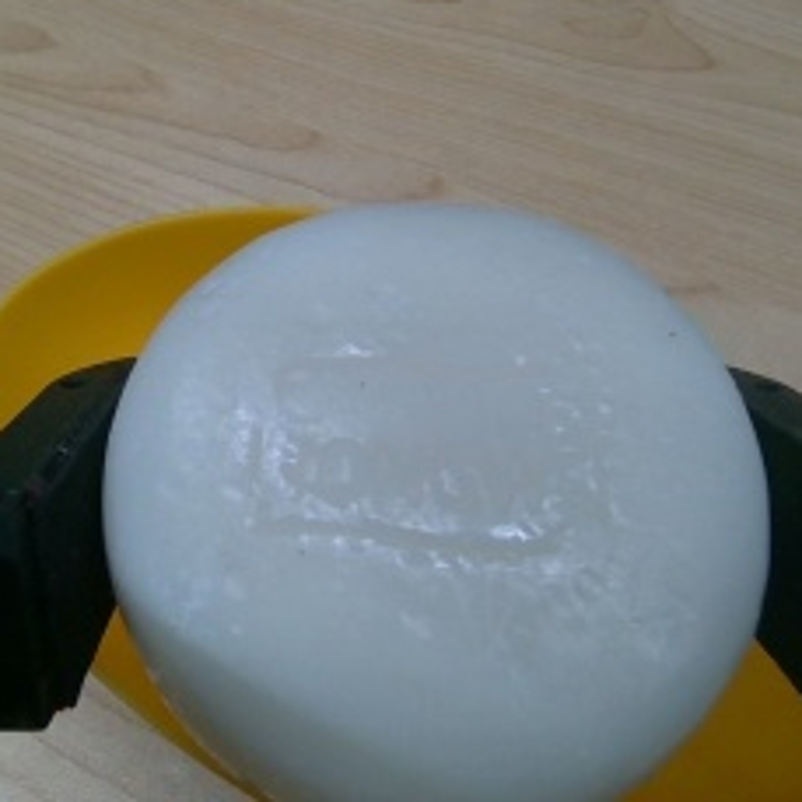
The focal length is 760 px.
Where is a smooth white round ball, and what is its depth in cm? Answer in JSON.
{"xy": [436, 513], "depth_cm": 6.8}
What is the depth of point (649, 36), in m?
0.195
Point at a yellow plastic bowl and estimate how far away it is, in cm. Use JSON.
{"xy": [75, 320], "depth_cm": 11.9}
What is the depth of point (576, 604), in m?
0.065
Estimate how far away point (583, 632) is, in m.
0.065
